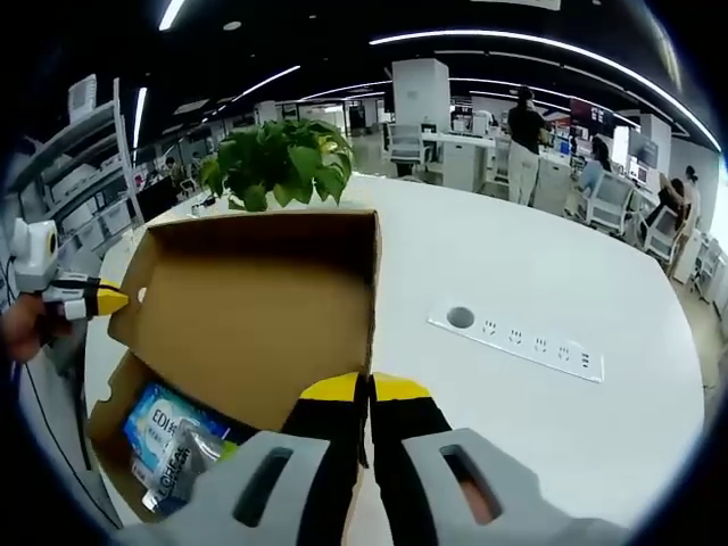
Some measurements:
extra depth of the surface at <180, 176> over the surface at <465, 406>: 3.84m
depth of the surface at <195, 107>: 3.77m
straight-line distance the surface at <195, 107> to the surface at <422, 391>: 6.93m
